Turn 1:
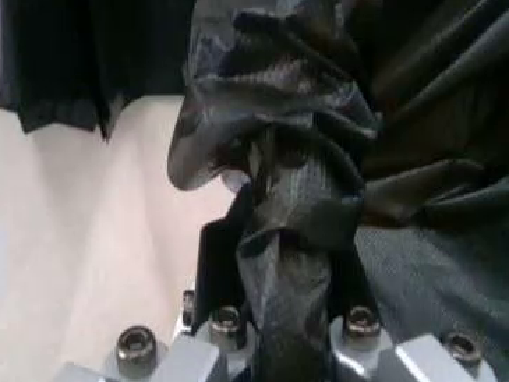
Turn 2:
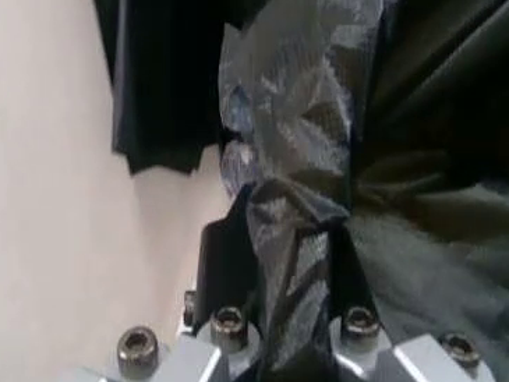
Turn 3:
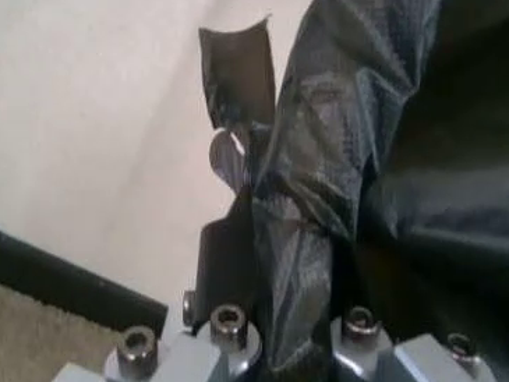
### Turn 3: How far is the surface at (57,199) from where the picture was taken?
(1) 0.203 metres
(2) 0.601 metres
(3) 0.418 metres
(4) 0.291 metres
(3) 0.418 metres

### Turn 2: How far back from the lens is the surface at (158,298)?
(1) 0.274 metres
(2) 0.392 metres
(2) 0.392 metres

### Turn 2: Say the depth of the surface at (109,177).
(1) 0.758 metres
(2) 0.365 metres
(2) 0.365 metres

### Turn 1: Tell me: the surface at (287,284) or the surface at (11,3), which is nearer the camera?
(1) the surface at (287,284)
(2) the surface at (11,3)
(1) the surface at (287,284)

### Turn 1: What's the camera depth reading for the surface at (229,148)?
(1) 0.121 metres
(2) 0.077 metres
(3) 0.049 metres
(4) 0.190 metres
(1) 0.121 metres

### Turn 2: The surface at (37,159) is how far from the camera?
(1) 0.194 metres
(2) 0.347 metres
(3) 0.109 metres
(2) 0.347 metres

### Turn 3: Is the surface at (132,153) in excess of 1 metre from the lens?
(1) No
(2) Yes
(1) No

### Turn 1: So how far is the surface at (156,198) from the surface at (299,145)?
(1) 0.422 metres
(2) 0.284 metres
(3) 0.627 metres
(2) 0.284 metres

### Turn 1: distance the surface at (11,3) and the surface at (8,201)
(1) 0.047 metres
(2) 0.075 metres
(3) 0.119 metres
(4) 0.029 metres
(3) 0.119 metres

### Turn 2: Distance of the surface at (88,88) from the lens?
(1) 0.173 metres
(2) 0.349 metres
(2) 0.349 metres

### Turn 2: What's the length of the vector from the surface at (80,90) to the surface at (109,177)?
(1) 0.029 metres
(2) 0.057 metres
(2) 0.057 metres

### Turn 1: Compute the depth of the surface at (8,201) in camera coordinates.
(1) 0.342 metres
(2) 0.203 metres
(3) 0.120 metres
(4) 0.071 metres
(1) 0.342 metres

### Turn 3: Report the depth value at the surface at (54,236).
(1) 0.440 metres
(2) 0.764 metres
(1) 0.440 metres

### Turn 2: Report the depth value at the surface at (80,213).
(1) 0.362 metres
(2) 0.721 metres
(1) 0.362 metres

